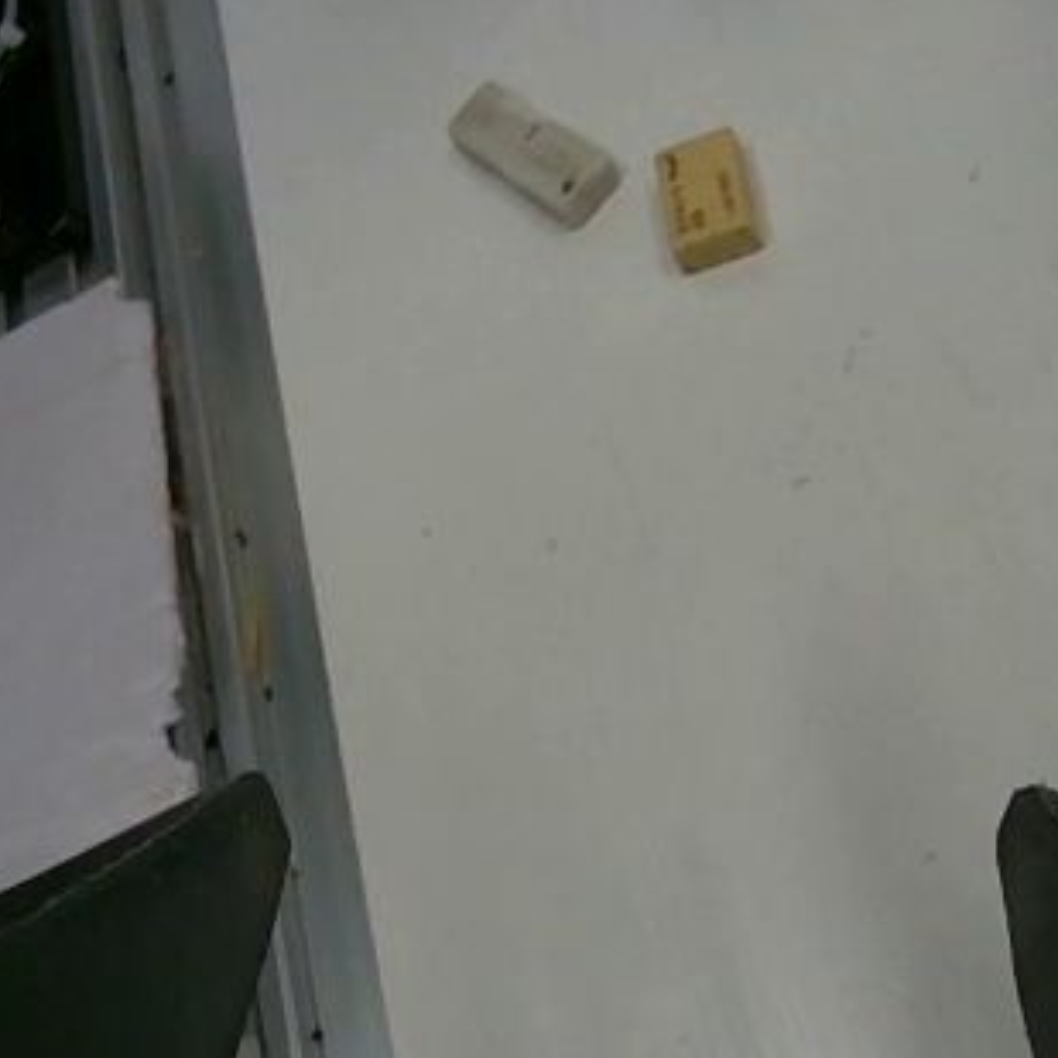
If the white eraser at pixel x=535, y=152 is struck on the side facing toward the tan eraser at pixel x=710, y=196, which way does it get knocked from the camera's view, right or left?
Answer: left
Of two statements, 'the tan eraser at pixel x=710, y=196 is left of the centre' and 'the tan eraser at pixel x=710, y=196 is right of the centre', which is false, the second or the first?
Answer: the first
